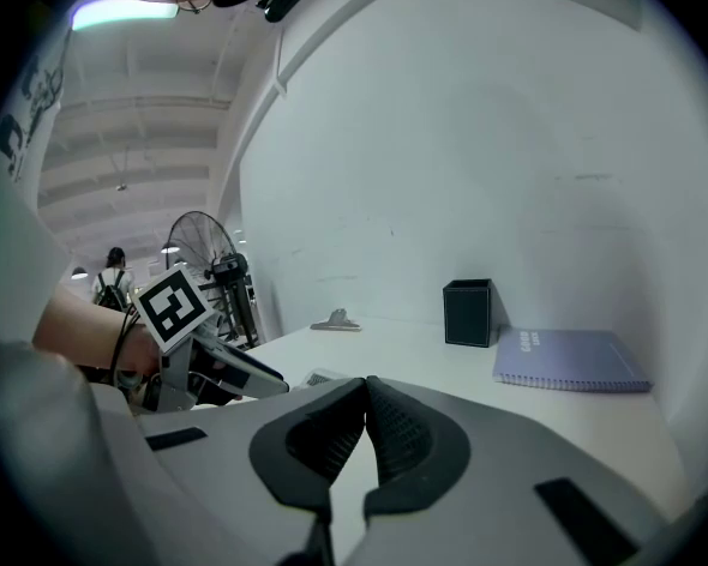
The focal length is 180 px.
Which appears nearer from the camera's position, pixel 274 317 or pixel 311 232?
pixel 311 232

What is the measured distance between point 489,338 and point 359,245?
0.489m

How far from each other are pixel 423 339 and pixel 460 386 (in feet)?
0.580

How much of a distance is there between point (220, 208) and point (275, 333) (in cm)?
265.0

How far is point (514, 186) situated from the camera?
284 mm

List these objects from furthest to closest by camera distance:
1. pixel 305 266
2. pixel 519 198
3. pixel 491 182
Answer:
pixel 305 266
pixel 491 182
pixel 519 198

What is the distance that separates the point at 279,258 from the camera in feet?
3.852

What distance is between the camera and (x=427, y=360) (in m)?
0.327

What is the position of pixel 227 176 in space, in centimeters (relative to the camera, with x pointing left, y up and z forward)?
(166.2, 138.0, 192.0)

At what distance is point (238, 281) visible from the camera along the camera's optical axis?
1157 millimetres

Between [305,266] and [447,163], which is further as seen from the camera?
[305,266]

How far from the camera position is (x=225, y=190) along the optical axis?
2.162m

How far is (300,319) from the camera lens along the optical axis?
110.1 cm

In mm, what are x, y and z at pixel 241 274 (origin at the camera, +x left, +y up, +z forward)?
(766, 62, 1137)

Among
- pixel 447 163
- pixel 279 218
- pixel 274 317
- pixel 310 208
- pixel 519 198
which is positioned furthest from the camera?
pixel 274 317

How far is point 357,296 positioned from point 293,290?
55.5cm

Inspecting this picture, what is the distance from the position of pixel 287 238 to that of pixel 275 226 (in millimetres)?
201

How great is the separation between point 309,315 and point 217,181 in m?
3.081

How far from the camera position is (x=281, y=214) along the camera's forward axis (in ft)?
3.436

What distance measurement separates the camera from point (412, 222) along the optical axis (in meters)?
0.481

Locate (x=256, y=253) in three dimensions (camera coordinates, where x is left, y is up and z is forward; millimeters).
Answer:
(887, 266, 1536)

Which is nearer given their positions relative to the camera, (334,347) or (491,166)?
(491,166)

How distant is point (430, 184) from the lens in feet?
1.381
